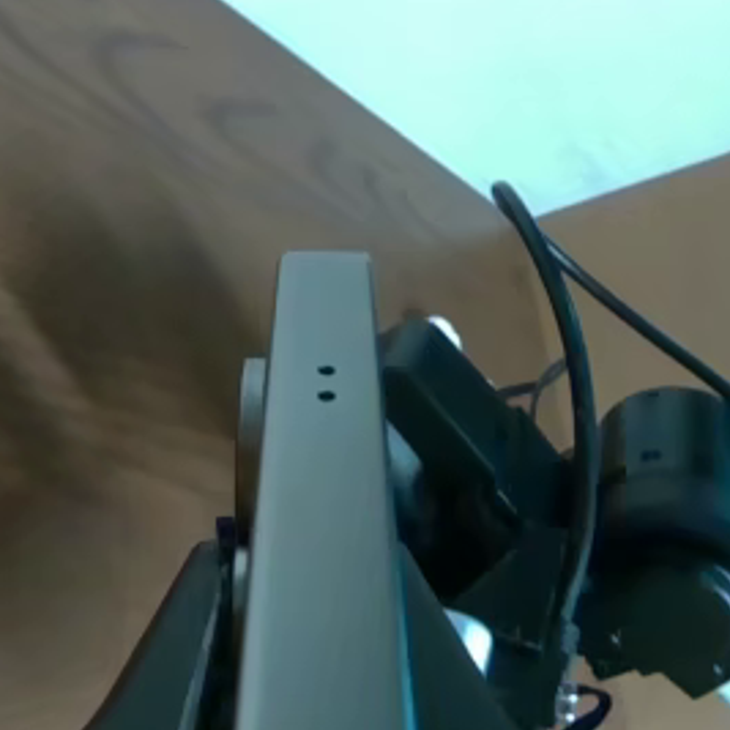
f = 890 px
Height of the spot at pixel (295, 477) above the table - 25 centimetres
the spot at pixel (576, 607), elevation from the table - 22 centimetres
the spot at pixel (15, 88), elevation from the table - 0 centimetres
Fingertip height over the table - 25 centimetres
